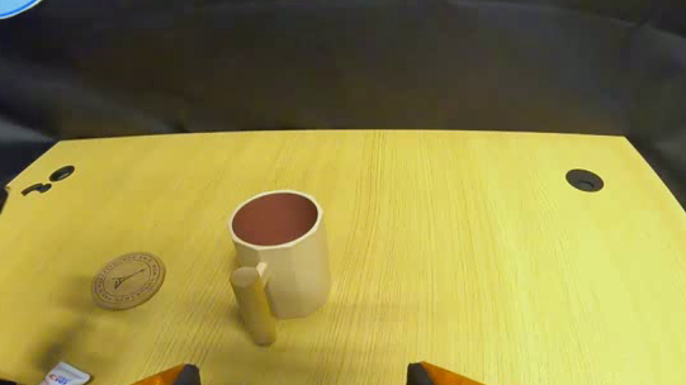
measured depth of the spot at pixel 192,143 (cm): 66.2
viewer distance to the spot at pixel 358,378 (cm): 28.9
farther from lens, the spot at pixel 296,42 or the spot at pixel 360,312: spot at pixel 296,42
the spot at pixel 583,77 camera range (cm): 50.4
measured depth of the spot at pixel 251,84 (cm): 57.2
camera depth of the spot at pixel 505,100 (cm): 56.1
